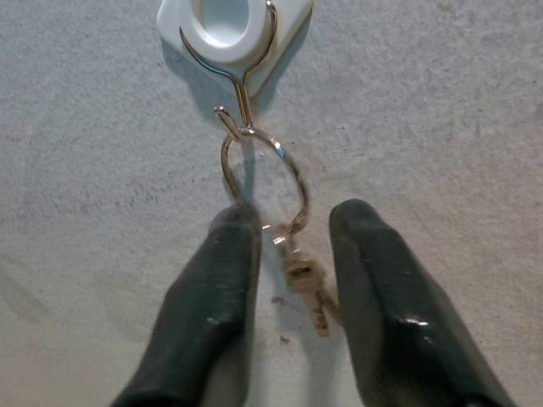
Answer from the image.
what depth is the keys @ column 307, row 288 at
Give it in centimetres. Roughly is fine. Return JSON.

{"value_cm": 13}

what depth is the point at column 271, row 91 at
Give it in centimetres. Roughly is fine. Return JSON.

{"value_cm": 12}

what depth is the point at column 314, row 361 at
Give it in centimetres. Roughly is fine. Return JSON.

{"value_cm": 18}

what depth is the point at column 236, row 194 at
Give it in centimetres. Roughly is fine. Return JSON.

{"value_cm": 14}

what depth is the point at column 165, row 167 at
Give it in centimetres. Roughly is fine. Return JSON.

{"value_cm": 15}

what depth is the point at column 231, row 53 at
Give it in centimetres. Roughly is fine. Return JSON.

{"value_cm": 11}

